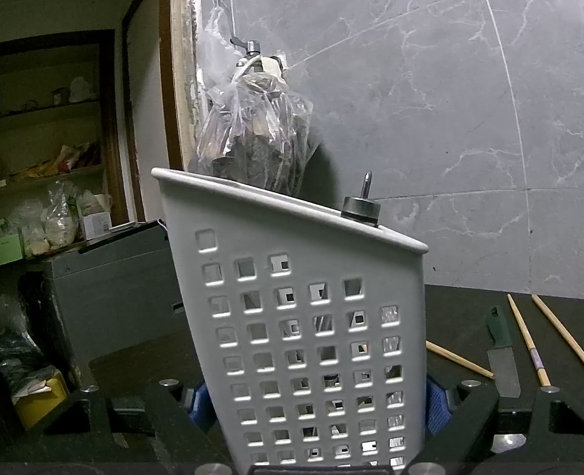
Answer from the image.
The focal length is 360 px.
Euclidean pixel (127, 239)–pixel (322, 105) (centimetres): 72
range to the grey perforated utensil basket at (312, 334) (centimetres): 10
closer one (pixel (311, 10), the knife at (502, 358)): knife at (502, 358)
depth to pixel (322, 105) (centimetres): 65
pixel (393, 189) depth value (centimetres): 57
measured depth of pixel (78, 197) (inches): 66
